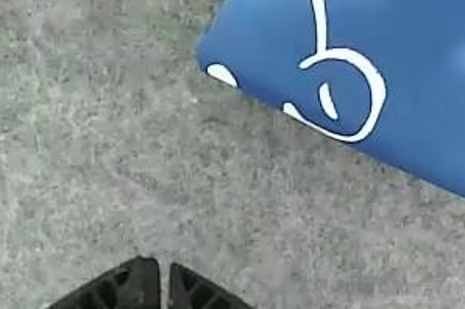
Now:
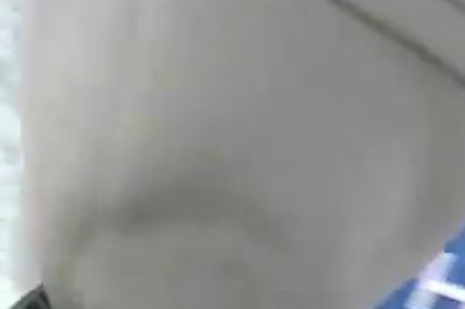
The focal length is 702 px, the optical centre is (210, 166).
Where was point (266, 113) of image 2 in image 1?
out of view
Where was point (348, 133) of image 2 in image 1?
out of view
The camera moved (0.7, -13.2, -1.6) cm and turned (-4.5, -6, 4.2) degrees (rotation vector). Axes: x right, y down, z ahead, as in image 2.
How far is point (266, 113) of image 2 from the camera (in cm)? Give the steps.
Same point in image 1: out of view, so can't triangulate
Estimated depth ≈ 13.0 cm
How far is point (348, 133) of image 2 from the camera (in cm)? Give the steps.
Same point in image 1: out of view, so can't triangulate
Estimated depth ≈ 13.1 cm
